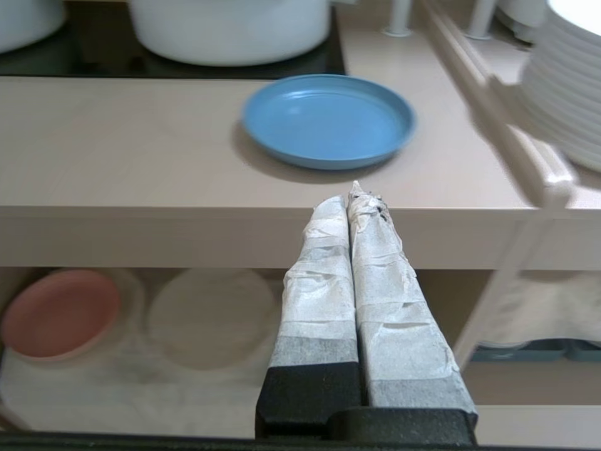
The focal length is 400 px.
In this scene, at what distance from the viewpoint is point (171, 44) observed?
0.571 metres

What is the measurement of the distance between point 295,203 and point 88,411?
2.022 feet

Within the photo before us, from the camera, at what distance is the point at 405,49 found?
64.0cm

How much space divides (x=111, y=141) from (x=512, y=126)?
0.440 meters

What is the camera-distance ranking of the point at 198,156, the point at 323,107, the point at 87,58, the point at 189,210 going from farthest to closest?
the point at 87,58 → the point at 323,107 → the point at 198,156 → the point at 189,210

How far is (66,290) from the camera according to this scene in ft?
2.613

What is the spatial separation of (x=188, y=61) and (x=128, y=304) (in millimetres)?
470

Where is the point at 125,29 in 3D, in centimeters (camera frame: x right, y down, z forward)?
(-29.1, -32.6, 67.8)

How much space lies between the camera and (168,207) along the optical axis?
14.76 inches

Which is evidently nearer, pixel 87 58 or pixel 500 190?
pixel 500 190

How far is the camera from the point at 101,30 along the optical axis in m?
0.676

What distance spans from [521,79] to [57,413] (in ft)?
2.930

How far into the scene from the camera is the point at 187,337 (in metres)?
0.744

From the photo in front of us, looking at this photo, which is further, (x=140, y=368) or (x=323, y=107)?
(x=140, y=368)

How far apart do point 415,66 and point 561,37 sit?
22.9cm

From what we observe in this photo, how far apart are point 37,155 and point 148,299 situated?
42.9 cm

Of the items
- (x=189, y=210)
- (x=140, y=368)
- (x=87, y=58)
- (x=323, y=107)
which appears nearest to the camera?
(x=189, y=210)

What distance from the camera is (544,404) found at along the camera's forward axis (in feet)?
2.336

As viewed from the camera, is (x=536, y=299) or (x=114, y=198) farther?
(x=536, y=299)

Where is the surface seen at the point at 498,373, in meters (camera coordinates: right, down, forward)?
(0.379, 0.281, 0.749)

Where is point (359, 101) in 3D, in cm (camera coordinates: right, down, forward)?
(7.5, -15.5, 50.3)

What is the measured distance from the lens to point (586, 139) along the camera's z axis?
393mm

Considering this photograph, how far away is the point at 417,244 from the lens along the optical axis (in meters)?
0.405
